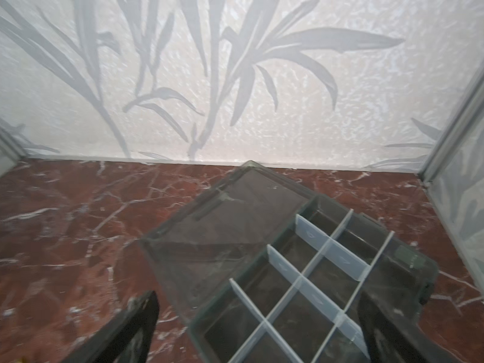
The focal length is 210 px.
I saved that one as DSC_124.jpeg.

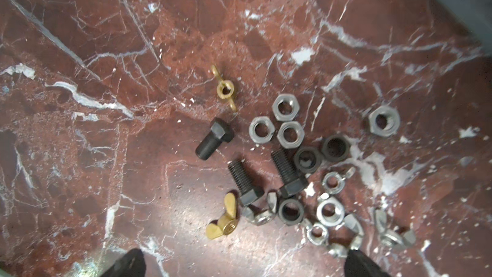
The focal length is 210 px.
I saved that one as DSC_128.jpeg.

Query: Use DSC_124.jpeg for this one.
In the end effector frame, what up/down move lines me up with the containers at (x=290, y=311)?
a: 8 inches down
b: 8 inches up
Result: a: 8 inches down
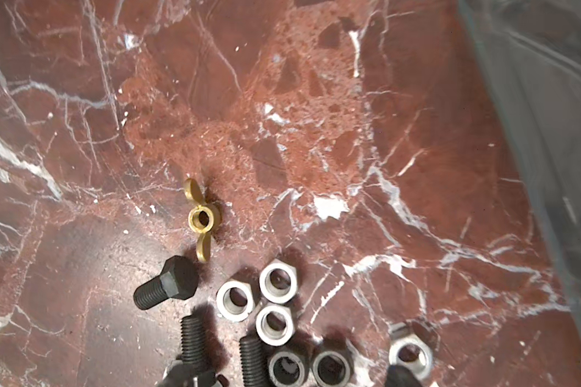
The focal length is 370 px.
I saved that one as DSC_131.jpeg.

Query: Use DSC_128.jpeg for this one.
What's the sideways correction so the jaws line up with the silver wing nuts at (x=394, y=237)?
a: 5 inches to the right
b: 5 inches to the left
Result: a: 5 inches to the right
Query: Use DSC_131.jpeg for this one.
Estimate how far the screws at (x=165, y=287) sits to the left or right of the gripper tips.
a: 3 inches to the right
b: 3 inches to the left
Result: b: 3 inches to the left
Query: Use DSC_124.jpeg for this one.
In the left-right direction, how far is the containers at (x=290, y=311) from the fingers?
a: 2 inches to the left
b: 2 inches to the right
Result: b: 2 inches to the right
